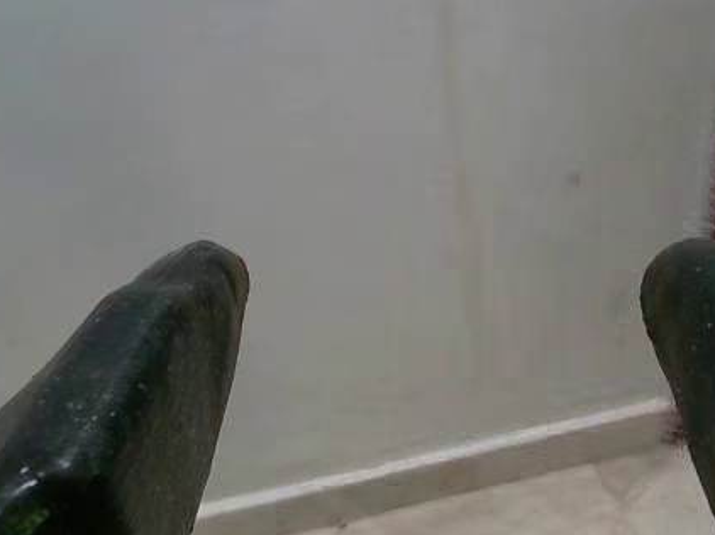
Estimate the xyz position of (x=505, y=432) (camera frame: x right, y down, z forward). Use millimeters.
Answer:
(206, 228, 968)

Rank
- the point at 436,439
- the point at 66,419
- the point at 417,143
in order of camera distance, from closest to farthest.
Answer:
the point at 66,419, the point at 417,143, the point at 436,439

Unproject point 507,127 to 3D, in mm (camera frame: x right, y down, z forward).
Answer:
(164, -153, 745)

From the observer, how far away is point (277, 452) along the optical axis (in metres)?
0.908

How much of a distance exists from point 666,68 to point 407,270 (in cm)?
36.7

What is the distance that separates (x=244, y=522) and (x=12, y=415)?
0.955 meters

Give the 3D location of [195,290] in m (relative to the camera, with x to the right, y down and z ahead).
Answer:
(-0.019, 0.003, 0.082)

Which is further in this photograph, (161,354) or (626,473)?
(626,473)

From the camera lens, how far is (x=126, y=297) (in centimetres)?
8.0

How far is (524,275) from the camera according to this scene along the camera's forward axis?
83.2 cm

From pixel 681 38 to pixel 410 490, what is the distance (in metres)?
0.673

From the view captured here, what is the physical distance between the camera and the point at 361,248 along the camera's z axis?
0.778 metres

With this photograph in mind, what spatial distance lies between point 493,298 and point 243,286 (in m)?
0.759

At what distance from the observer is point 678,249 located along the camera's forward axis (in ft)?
0.308

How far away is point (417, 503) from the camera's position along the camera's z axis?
3.269 ft

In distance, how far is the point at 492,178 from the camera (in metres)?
0.768

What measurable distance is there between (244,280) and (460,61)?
0.640 m

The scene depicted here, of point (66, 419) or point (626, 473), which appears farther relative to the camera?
point (626, 473)

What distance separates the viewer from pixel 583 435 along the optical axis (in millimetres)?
984

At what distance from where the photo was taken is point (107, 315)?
75mm

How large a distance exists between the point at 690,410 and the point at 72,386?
0.240 feet

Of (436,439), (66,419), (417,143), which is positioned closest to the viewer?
(66,419)

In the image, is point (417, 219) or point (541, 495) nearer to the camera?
point (417, 219)
